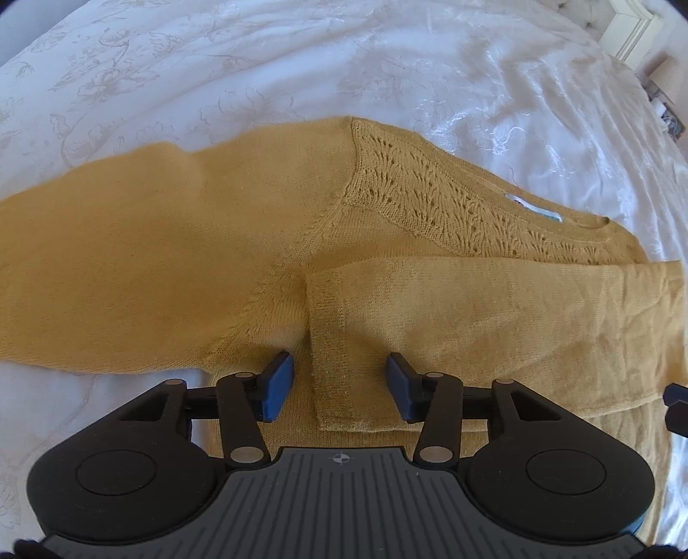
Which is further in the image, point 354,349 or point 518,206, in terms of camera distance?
point 518,206

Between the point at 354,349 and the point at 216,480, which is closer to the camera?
the point at 216,480

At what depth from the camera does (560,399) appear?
0.156 meters

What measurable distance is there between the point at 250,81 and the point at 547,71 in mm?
537

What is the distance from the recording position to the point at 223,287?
0.147 m

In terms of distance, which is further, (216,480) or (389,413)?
(389,413)

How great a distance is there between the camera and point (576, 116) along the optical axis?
327 mm

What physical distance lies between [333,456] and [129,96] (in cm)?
29.3

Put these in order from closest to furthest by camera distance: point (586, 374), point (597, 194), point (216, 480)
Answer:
point (216, 480), point (586, 374), point (597, 194)

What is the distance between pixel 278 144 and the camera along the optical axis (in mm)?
180

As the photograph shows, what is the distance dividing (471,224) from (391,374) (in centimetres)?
11.4

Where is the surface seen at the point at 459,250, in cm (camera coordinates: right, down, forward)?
(7.0, -2.5, 17.7)

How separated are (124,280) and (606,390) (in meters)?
0.307

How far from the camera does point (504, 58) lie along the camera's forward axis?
355 mm

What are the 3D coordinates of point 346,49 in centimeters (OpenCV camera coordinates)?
(0.7, -24.3, 25.6)

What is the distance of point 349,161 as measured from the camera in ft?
0.592

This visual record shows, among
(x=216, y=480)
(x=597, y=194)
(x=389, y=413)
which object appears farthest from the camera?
(x=597, y=194)

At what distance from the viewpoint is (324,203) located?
173 millimetres

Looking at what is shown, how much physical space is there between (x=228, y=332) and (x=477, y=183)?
7.20 inches

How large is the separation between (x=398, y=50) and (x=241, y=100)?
197mm

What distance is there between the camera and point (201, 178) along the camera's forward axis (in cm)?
16.5

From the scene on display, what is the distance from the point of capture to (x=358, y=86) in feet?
0.763

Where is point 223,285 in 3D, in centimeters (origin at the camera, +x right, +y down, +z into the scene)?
(-5.5, -0.4, 14.7)
